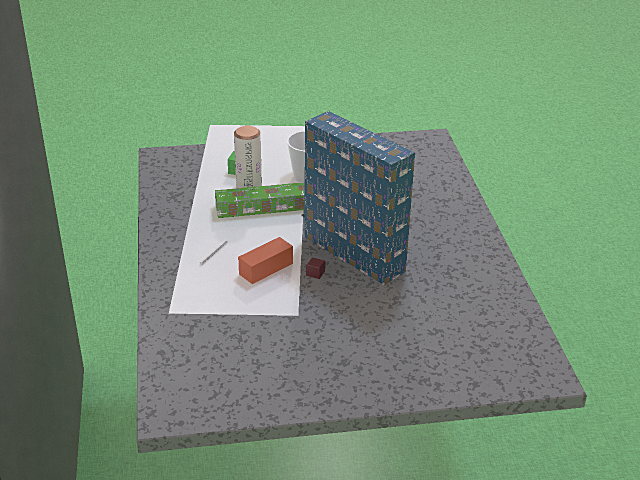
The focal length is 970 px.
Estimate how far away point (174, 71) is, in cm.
392.8
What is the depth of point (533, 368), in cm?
157.1
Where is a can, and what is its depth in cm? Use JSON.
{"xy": [248, 157], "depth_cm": 193.4}
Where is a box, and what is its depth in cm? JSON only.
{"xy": [260, 200], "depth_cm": 190.8}
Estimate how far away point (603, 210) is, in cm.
312.7
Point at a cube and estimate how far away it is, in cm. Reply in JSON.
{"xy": [315, 268], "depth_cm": 174.5}
